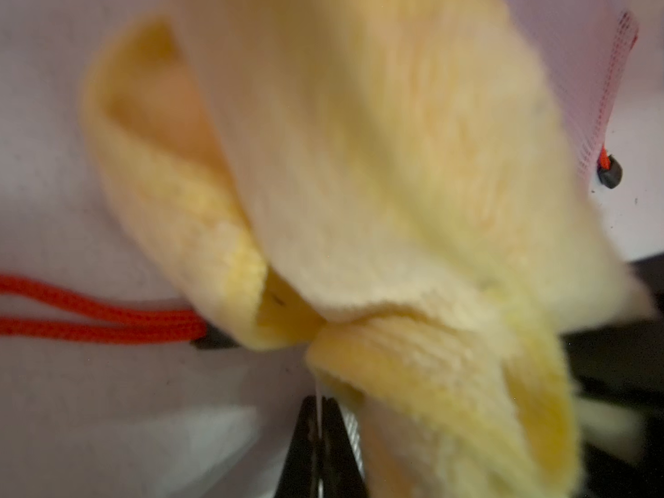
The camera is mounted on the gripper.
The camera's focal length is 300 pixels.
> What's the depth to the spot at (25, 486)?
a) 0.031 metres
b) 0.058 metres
b)
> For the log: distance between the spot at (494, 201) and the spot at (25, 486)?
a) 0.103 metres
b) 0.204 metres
a)
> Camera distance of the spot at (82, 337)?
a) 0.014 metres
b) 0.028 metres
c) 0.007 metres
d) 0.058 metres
d)
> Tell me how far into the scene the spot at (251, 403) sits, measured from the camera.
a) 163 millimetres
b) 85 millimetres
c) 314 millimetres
b)
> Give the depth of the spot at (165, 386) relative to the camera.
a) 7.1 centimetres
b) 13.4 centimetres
a)
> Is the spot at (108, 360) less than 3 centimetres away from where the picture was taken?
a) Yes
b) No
b)
